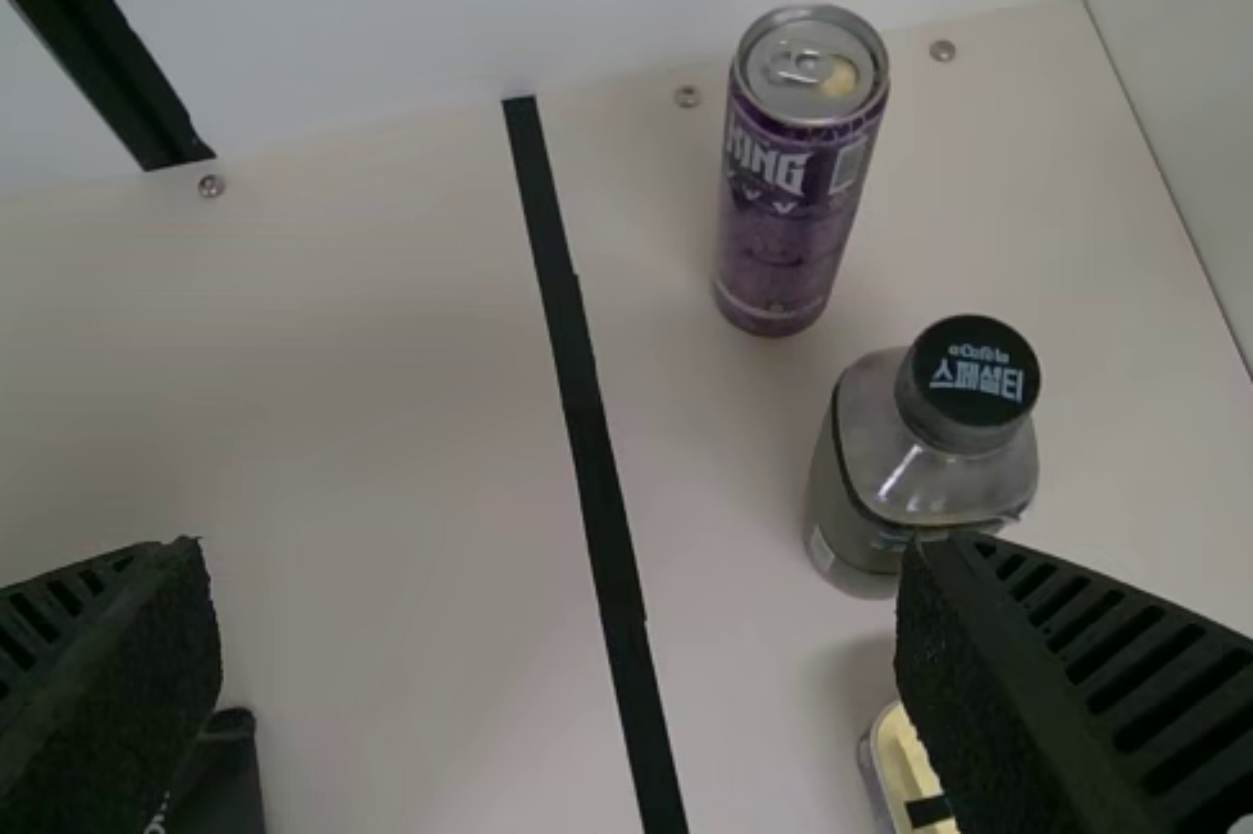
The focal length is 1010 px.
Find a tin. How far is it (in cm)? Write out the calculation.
Pixel: (812, 65)
Edges: (724, 163), (864, 176)
Size in the image = sqrt((864 - 724)**2 + (176 - 163)**2) = 141 px
Physical size ~ 5.3 cm
Distance = focal length * physical size / size in the image = 1010 * 5.3 / 141 = 38.0 cm
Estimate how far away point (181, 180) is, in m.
0.532
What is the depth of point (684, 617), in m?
0.444
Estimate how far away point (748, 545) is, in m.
0.454
